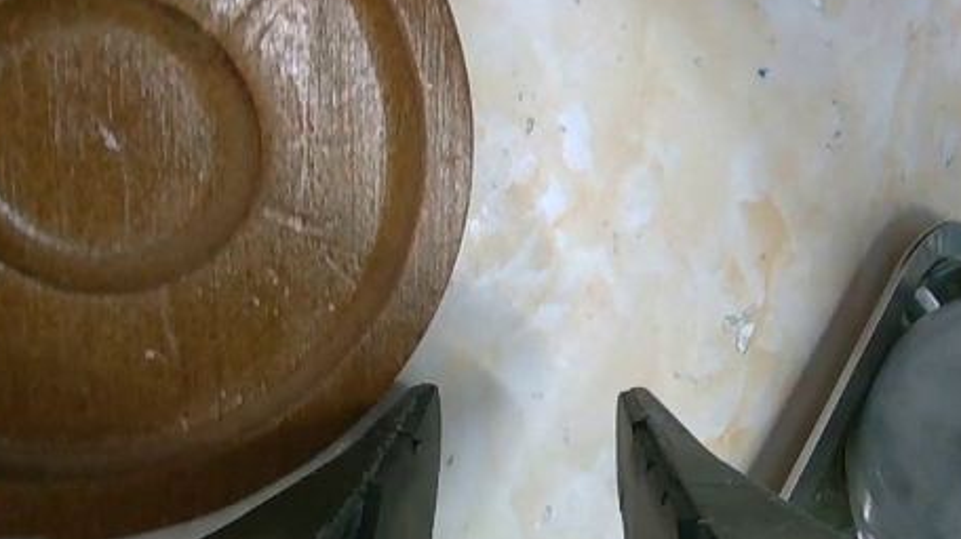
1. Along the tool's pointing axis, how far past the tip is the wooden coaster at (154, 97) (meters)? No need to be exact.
approx. 0.01 meters
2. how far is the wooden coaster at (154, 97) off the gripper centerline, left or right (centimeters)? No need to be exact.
5 centimeters left
